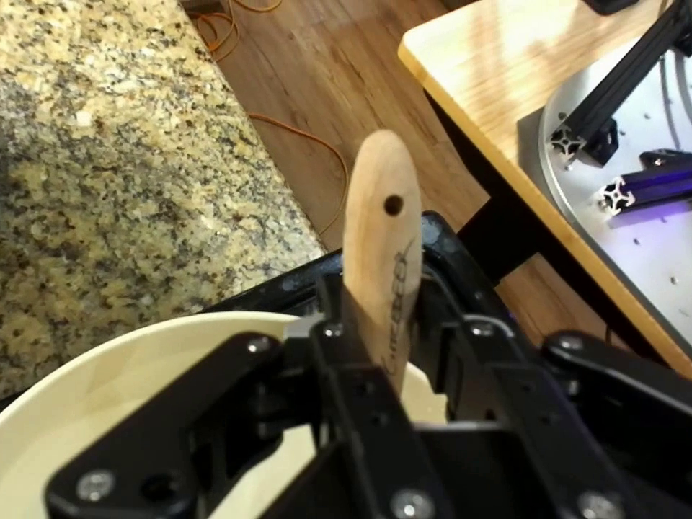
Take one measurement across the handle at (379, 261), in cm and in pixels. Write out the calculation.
Physical span ≈ 2.2 cm
Opposite edges: (343, 261), (421, 261)
Apparent span = 421 - 343 = 78 px
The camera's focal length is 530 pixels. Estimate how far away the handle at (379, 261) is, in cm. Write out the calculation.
Depth = focal length × physical span / apparent span = 530 × 2.2 / 78 = 14.9 cm
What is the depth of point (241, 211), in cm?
42.6
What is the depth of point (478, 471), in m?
0.09
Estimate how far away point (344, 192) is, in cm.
149.3
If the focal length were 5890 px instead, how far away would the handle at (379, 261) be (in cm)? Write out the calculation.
Depth = focal length × physical span / apparent span = 5890 × 2.2 / 78 = 166.1 cm
